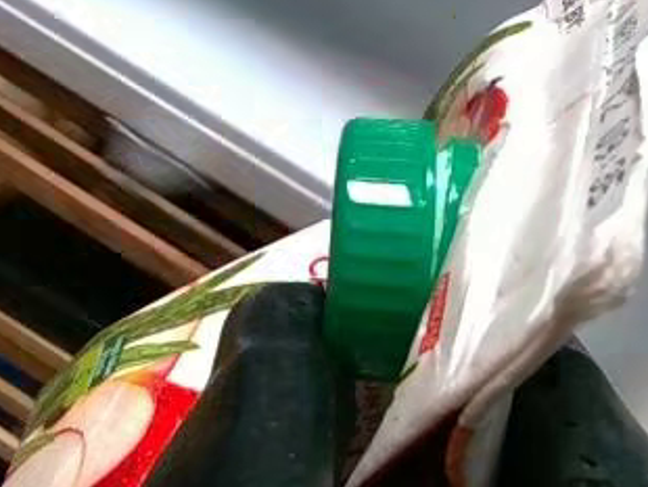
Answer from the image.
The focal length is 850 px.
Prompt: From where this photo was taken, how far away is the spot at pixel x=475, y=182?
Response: roughly 7.8 cm

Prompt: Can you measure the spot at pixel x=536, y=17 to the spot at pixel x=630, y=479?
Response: roughly 5.1 cm

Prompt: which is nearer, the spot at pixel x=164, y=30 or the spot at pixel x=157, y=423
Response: the spot at pixel x=157, y=423

